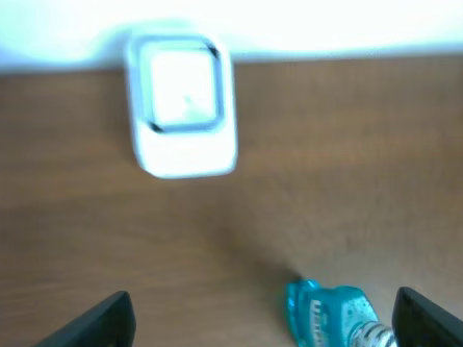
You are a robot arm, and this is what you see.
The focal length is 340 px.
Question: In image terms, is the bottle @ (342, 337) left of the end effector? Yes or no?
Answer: no

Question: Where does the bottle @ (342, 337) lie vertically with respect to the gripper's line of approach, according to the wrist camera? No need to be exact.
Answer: 13 cm down

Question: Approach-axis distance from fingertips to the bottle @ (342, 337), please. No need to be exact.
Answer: 10 cm

